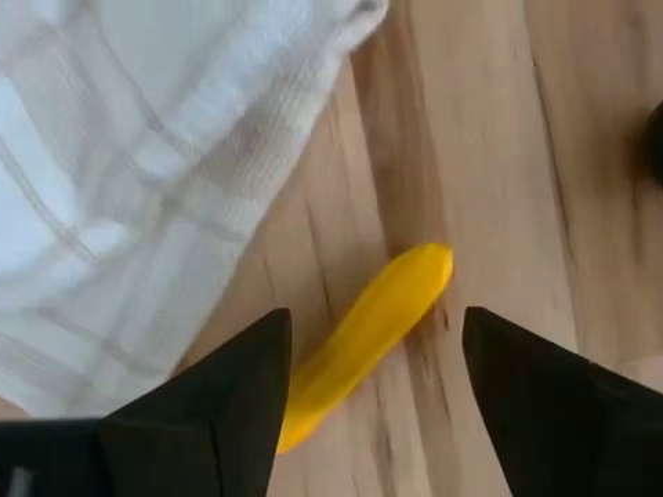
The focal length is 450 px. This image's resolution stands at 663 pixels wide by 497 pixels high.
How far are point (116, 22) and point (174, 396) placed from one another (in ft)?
0.225

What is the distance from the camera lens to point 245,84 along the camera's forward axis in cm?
8.6

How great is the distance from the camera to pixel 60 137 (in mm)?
89

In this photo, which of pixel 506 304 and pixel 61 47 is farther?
pixel 506 304

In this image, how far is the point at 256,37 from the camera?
83mm

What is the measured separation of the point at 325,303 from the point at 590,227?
0.069 meters

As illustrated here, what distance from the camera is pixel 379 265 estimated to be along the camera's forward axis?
0.374 ft

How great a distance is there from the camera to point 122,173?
95 mm

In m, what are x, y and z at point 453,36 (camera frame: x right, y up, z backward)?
(0.030, 0.051, -0.107)

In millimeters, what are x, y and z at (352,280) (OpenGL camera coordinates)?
(6, -8, -115)

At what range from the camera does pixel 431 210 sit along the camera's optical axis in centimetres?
11.1

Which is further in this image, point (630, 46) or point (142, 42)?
point (630, 46)

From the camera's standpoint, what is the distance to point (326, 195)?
11.3cm

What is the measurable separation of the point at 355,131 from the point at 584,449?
81mm

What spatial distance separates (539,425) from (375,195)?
0.063 m

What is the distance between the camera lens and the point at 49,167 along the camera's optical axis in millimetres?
90

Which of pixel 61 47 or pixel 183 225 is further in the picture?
pixel 183 225
